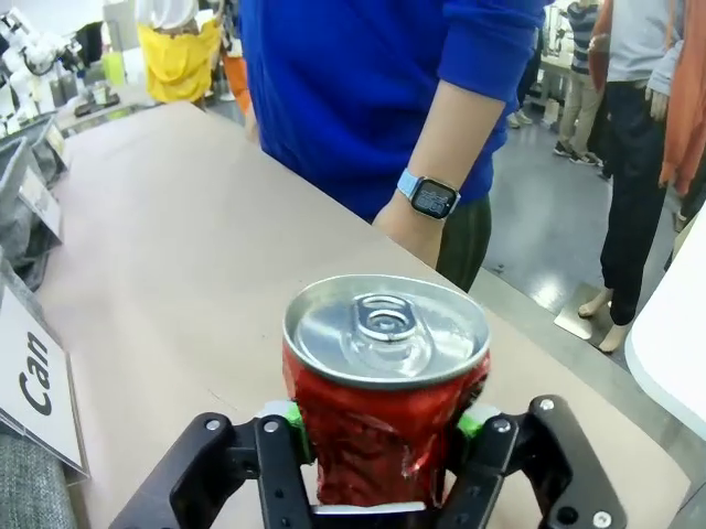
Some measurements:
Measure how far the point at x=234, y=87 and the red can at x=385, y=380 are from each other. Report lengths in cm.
292.1

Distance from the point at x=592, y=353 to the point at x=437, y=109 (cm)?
127.8

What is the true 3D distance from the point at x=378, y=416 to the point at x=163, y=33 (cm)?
246.5

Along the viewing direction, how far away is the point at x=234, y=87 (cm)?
254.2

